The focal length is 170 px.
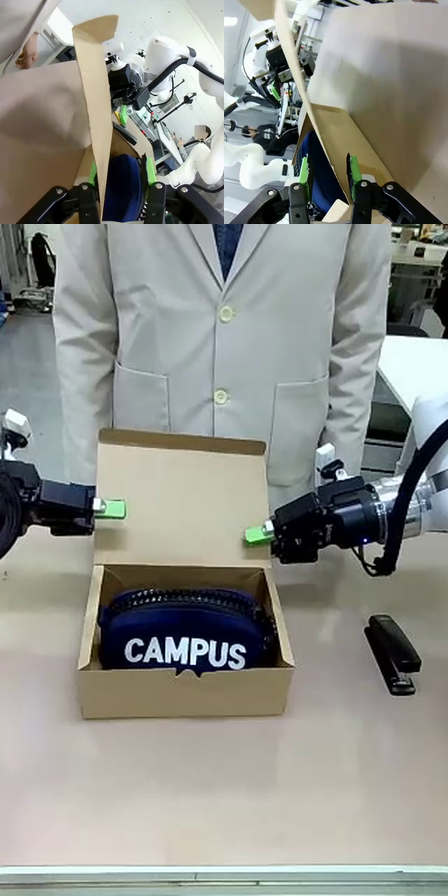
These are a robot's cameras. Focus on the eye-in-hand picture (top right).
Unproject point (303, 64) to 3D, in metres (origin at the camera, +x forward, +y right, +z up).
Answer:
(0.325, -0.063, 0.093)

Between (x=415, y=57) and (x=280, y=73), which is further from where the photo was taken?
(x=280, y=73)

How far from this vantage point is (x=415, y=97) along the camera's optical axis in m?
0.208

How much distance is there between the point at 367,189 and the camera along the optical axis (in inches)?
3.85

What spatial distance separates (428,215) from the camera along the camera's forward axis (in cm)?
7.2

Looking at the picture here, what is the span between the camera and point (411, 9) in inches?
9.03

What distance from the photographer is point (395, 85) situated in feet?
0.819

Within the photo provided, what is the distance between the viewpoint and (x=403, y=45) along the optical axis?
244 millimetres

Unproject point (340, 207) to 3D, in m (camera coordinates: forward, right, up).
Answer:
(0.142, 0.005, -0.088)

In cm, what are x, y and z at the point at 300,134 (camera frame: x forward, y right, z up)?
(37.3, -7.8, -4.9)

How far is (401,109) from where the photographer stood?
0.759 feet

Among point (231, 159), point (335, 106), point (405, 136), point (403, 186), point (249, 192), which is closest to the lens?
point (403, 186)

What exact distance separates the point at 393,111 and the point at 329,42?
480 mm

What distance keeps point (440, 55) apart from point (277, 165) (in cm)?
76.4

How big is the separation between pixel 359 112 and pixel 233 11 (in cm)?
467.8

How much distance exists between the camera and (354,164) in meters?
0.131

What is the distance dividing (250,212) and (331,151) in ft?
0.445

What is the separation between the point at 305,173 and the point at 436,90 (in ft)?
0.556

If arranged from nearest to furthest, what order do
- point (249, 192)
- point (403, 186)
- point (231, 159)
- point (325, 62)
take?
point (403, 186) < point (325, 62) < point (231, 159) < point (249, 192)

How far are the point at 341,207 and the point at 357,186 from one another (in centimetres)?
5.7

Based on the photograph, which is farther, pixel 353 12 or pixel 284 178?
pixel 284 178

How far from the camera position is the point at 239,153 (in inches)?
29.72

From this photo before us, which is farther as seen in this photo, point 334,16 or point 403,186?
point 334,16
